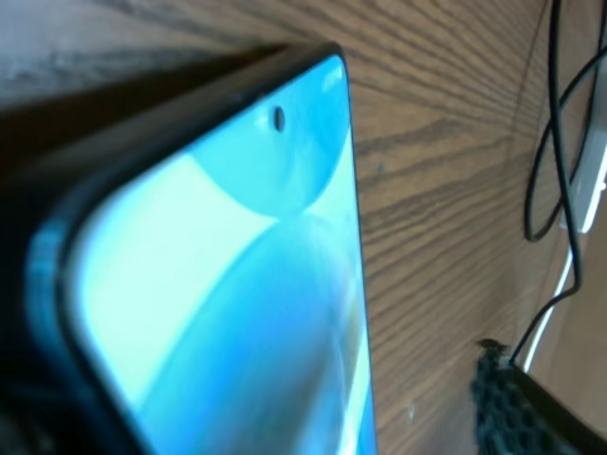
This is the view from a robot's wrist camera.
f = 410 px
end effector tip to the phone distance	5 cm
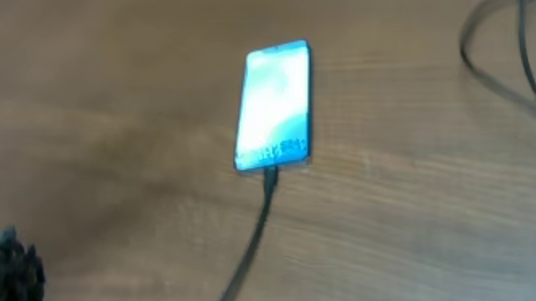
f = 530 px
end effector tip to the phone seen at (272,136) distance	41 cm
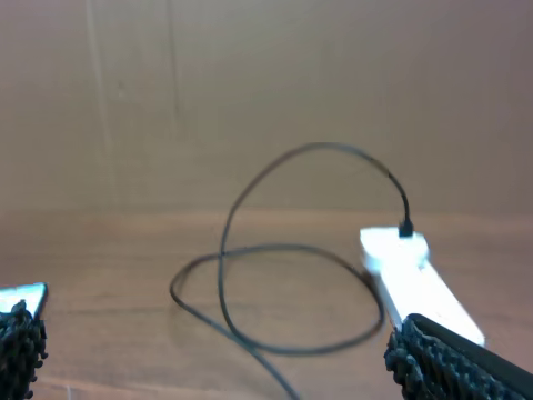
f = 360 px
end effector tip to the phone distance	44 cm
